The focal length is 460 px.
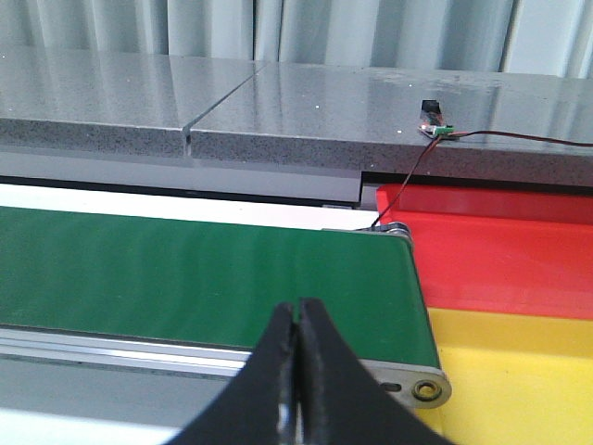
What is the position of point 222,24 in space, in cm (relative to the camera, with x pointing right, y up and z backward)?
(-18.6, 49.0, -120.1)

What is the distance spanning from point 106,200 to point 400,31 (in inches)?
36.42

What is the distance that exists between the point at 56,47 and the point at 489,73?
1135 millimetres

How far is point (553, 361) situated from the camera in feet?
1.182

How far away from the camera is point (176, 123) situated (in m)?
0.588

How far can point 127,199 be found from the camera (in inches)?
23.61

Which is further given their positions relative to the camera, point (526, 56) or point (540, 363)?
point (526, 56)

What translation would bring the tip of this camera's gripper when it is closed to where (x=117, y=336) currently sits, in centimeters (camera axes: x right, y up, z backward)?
(-10.8, -4.2, -15.6)

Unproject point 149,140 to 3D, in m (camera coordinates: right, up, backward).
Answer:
(-0.181, 0.089, -0.574)

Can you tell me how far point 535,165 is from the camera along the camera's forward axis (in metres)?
0.537

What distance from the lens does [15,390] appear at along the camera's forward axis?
320 millimetres

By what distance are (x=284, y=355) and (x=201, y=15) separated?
4.228 feet

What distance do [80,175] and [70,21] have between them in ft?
2.978

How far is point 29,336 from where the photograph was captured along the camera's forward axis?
0.277 metres

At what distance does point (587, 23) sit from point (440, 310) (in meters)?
1.049

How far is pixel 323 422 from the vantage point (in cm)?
6.5

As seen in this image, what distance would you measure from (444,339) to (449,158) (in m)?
0.249

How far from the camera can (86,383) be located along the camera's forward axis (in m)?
0.328

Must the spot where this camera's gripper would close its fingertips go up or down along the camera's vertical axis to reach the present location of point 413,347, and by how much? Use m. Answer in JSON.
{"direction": "down", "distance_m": 0.048}

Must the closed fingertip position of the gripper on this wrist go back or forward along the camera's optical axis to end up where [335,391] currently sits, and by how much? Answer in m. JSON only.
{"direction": "back", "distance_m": 0.043}

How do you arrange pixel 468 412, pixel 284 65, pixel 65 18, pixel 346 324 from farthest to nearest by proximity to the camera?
pixel 65 18 → pixel 284 65 → pixel 468 412 → pixel 346 324

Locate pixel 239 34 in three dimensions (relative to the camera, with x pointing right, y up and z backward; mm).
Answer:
(-142, 462, -1197)

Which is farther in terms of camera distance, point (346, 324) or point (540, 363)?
point (540, 363)

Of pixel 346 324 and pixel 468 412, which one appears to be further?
pixel 468 412

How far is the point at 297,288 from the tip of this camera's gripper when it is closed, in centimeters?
20.5

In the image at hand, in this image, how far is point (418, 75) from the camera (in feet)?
3.332

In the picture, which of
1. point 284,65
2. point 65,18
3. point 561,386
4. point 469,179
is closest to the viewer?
point 561,386
